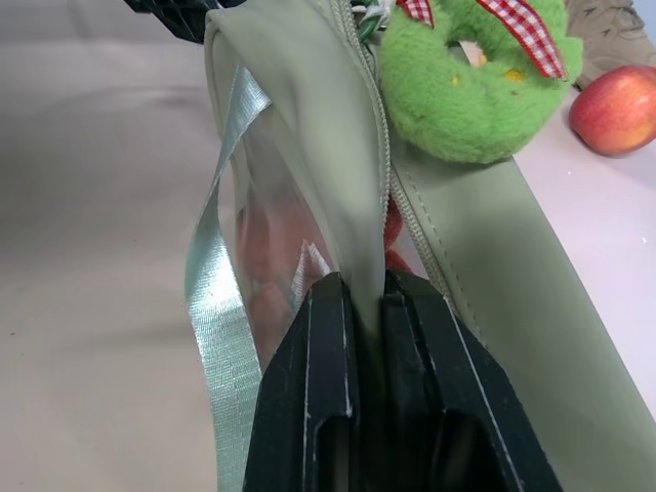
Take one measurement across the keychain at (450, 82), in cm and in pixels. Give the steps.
True size ≈ 5.0 cm
Edges: (380, 82), (568, 82)
Size in the image = 568 − 380 = 188 px
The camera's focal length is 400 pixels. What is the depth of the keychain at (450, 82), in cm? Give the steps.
Depth = focal length × true size ÷ size in the image = 400 × 5.0 ÷ 188 = 10.6 cm
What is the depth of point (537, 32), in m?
0.102
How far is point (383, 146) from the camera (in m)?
0.098
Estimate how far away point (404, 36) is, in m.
0.112
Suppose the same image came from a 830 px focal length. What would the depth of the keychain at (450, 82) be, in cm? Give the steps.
Depth = focal length × true size ÷ size in the image = 830 × 5.0 ÷ 188 = 22.1 cm
